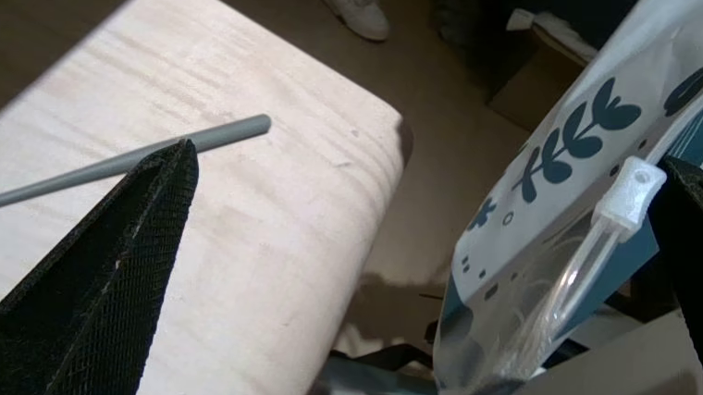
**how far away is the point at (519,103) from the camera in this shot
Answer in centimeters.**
~161.2 cm.

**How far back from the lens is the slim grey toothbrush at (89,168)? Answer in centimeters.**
~30.8 cm.

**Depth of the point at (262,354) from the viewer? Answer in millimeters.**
~299 mm.

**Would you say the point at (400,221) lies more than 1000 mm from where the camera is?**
Yes.

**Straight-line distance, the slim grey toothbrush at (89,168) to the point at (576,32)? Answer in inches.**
~51.1 in.

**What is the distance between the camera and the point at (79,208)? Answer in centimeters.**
~30.0 cm.

